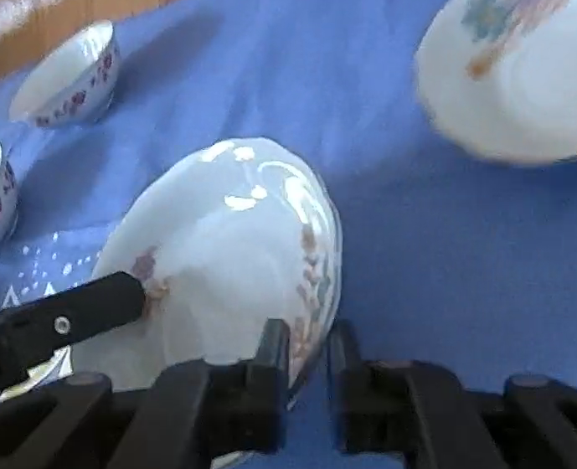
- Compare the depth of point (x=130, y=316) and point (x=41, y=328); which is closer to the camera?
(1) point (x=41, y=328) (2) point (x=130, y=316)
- (1)
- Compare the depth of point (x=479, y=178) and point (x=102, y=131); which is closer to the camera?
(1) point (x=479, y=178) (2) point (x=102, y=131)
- (1)
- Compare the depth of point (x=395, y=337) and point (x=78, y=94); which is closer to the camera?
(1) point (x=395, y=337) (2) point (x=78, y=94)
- (1)
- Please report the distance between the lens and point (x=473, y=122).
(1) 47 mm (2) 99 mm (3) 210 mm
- (3)
